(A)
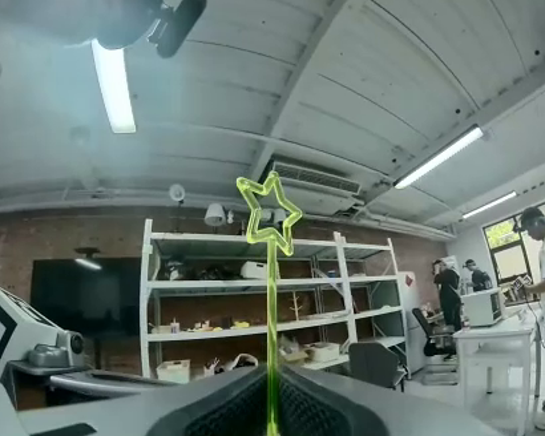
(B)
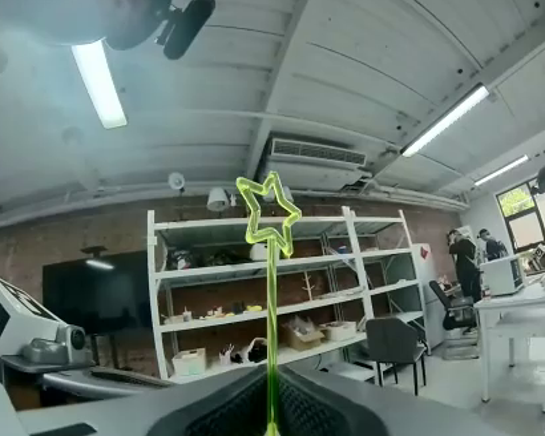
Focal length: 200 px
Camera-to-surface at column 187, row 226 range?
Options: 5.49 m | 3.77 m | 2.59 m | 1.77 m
1.77 m

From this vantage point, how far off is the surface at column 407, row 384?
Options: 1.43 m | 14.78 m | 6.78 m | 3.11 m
1.43 m

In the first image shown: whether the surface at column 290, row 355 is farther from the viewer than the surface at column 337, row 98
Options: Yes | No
No

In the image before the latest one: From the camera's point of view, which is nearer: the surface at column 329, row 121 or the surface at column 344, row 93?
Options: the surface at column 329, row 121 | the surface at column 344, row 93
the surface at column 344, row 93

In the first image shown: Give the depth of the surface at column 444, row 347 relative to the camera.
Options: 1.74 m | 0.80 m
1.74 m

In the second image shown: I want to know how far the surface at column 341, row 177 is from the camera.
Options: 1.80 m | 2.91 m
2.91 m

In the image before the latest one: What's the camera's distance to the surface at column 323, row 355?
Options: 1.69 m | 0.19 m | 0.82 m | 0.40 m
1.69 m

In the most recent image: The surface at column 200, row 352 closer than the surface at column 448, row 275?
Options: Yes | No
Yes

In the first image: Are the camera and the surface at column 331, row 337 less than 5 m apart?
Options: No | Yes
Yes

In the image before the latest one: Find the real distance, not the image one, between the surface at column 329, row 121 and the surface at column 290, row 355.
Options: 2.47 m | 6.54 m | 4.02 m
2.47 m

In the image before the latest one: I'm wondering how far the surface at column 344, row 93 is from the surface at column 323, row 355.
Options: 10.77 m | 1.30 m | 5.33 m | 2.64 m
2.64 m

